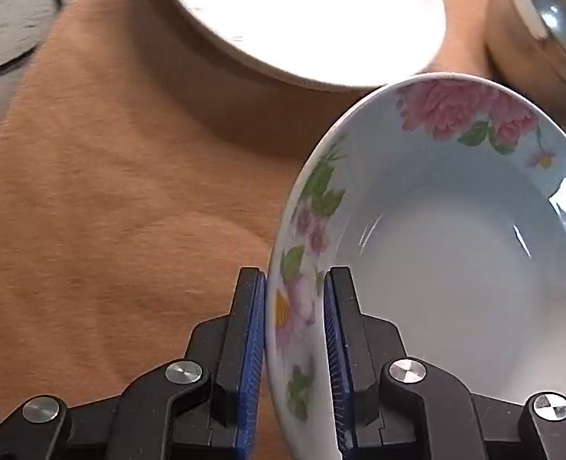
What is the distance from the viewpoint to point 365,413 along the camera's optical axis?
2.99 inches

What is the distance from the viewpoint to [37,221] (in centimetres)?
17.0

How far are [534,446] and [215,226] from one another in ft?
0.516

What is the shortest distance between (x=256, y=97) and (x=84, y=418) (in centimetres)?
17.8

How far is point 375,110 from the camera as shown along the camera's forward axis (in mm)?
136

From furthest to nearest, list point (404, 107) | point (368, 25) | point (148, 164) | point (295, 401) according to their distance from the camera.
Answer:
1. point (368, 25)
2. point (148, 164)
3. point (404, 107)
4. point (295, 401)

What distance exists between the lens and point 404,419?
0.247 feet

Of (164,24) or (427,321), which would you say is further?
(164,24)

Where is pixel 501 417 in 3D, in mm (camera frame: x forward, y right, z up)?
(74, 39, -35)

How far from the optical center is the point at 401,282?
154mm

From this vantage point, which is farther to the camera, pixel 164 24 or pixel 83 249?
pixel 164 24

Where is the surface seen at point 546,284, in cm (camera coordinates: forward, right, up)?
(17.7, 11.1, -2.7)

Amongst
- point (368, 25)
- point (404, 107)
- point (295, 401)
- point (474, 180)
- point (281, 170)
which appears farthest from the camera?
point (368, 25)

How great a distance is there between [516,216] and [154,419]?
0.522ft

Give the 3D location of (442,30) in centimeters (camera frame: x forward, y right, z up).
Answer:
(24.0, 9.2, 11.2)

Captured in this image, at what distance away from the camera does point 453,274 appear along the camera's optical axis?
0.534 feet

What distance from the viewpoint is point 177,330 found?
0.184 metres

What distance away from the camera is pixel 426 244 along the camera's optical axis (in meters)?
0.160

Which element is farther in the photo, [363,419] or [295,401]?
[295,401]

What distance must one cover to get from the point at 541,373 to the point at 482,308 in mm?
45

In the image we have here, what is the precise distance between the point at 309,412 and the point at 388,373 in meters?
0.044

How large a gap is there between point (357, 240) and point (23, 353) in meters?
0.130

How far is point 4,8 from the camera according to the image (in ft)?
0.705
